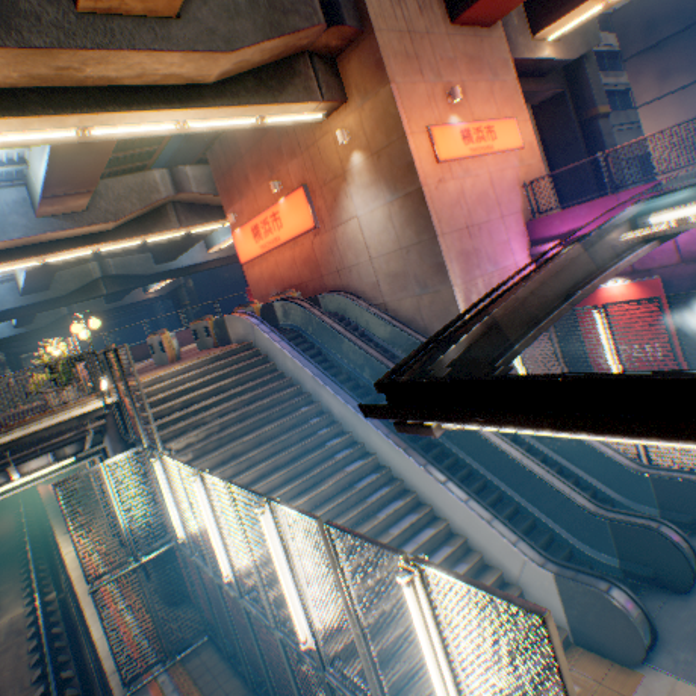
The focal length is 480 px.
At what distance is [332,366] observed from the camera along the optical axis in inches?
606

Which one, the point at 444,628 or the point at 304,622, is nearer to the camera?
the point at 444,628

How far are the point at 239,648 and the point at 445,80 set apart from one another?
51.6 ft

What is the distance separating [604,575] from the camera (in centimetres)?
847

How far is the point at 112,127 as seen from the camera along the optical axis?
11019 millimetres

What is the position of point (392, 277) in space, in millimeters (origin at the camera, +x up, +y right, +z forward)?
(2348, 1410, 15702)

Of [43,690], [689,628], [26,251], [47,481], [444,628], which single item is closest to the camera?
[444,628]

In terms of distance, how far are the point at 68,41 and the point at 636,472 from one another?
48.6 feet

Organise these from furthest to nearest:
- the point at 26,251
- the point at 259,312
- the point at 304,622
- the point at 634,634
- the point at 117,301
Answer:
the point at 117,301 → the point at 26,251 → the point at 259,312 → the point at 634,634 → the point at 304,622

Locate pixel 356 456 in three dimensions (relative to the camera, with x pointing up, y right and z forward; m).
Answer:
(-2.53, 0.16, 11.85)

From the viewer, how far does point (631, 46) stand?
95.8ft

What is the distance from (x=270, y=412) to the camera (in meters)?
12.5

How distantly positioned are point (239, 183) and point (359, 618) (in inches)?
766

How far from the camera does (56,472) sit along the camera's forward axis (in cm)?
1490

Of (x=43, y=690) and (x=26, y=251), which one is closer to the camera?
(x=43, y=690)

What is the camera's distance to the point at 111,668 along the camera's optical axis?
1207 cm

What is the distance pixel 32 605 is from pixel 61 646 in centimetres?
424

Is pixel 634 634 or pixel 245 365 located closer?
pixel 634 634

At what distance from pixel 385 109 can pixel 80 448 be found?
1337cm

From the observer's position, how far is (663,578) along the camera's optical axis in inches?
375

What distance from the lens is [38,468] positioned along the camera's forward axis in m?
13.6

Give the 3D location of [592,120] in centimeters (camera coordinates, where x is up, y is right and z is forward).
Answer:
(1059, 1122, 2218)

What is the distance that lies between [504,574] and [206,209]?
75.6 feet
